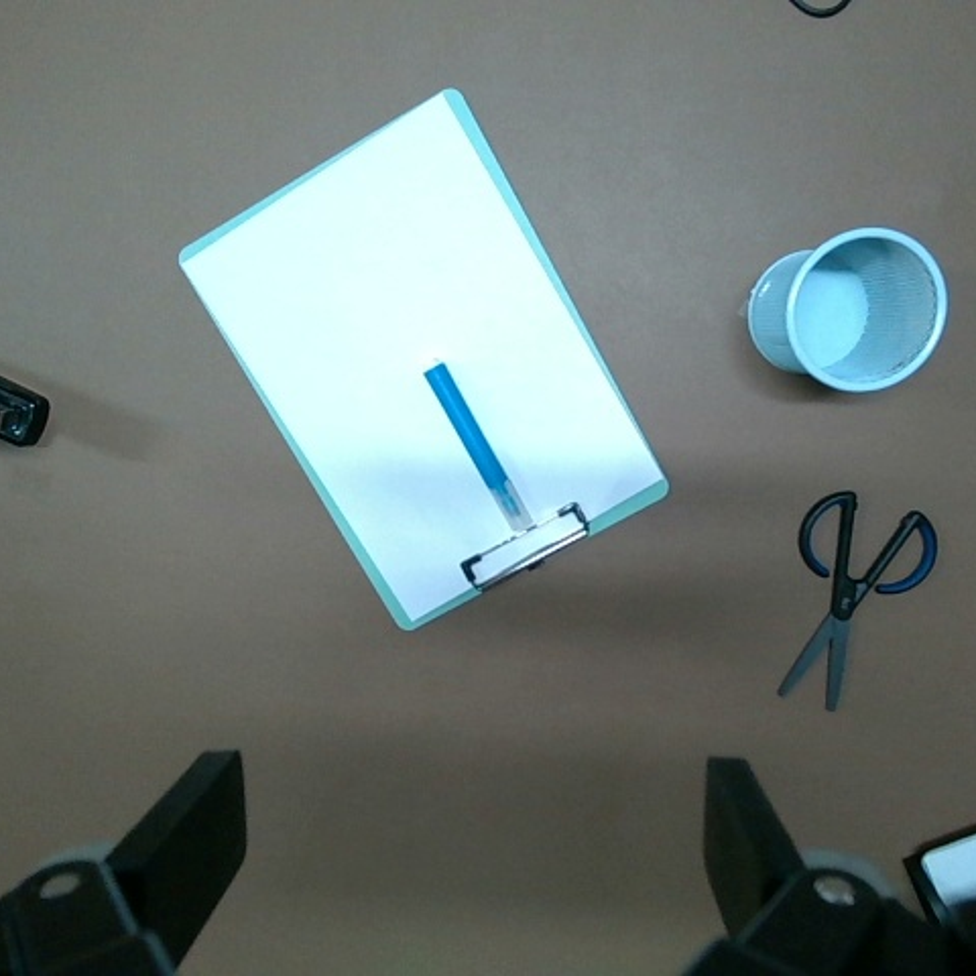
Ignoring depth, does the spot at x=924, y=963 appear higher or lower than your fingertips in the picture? lower
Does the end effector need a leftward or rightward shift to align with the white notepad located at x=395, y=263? left
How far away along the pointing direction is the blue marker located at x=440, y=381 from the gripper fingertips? about 385 millimetres
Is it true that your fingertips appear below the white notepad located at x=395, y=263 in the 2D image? yes
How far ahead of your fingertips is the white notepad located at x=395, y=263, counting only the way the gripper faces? about 393 millimetres
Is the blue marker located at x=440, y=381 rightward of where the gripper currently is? no
